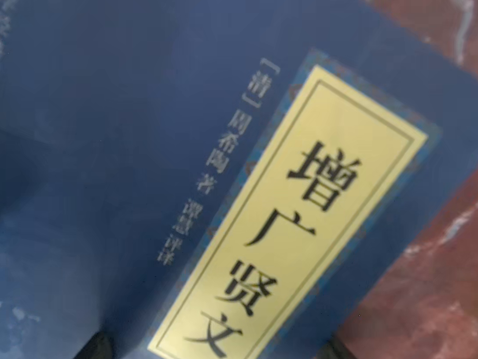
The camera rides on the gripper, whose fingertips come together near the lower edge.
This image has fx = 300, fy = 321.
Looking down the gripper's axis, the fingertips are behind the blue book @ 189,144 by 0.013 m.
On the wrist cam picture, the blue book @ 189,144 is away from where the fingers aim, vertically, by 0.058 m up.
Seen from the wrist camera, the blue book @ 189,144 is offset from the fingertips by 0.006 m to the left.
